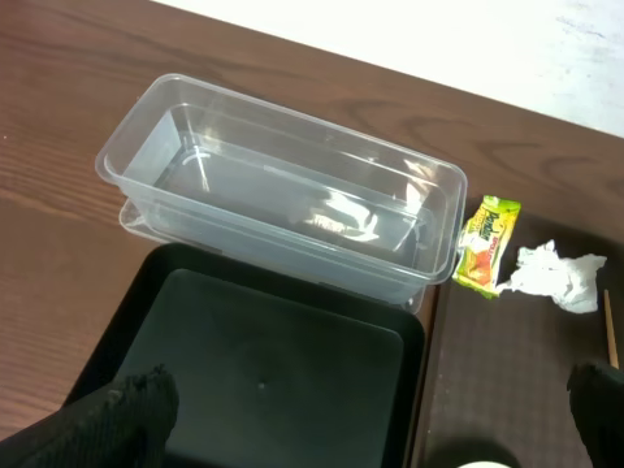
On which side of the white tissue, left or right as the camera sees it, should a brace go so it doesn't tip when the gripper pushes it sideways?
[a] left
[b] right
=> [b] right
To set a sponge in the same half of the image as the white tissue, should the robot put it in the right or left half?
[a] right
[b] left
=> [a] right
